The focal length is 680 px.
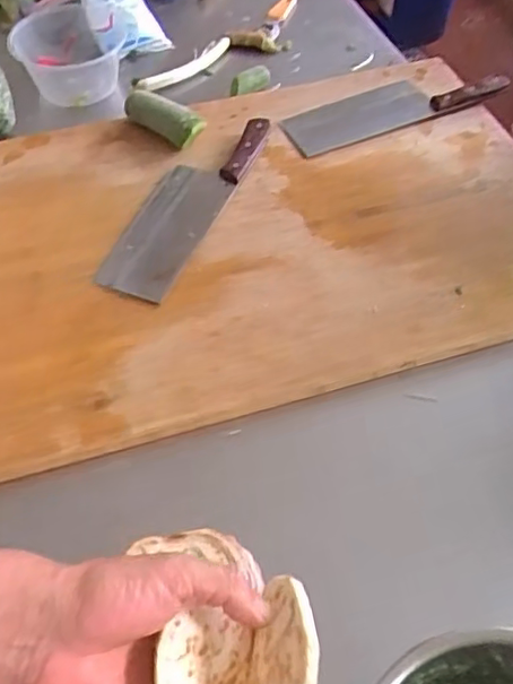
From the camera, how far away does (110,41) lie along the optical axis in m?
1.06

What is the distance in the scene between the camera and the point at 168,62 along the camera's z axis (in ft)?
3.54

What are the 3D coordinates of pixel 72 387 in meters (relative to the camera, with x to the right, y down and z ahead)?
(-0.188, 0.046, 0.698)

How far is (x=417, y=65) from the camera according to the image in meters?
1.03

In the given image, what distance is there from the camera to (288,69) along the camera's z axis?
3.579 feet

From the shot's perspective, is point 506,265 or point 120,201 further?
point 120,201

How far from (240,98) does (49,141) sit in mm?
282

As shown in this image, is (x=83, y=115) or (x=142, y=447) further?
(x=83, y=115)

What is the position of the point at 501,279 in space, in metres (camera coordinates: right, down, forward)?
(0.278, -0.071, 0.772)

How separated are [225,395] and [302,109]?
481mm

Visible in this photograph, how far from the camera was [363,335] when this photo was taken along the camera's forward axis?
0.74 metres

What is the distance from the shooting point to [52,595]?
364 millimetres

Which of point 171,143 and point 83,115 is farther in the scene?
point 83,115

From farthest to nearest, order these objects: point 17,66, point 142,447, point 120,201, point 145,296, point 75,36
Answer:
point 75,36
point 17,66
point 120,201
point 145,296
point 142,447

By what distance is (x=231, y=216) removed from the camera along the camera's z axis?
2.722 ft

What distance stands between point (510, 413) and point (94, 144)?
25.17 inches

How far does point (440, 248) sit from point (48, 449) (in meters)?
0.49

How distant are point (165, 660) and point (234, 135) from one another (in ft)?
2.40

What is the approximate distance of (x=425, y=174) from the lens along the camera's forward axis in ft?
2.93

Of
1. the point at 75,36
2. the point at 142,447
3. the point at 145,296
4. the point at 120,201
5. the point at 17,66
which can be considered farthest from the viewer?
the point at 75,36

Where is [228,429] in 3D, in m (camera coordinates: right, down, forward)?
(-0.028, 0.089, 0.700)

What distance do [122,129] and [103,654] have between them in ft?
2.43

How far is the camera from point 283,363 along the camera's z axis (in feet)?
2.35
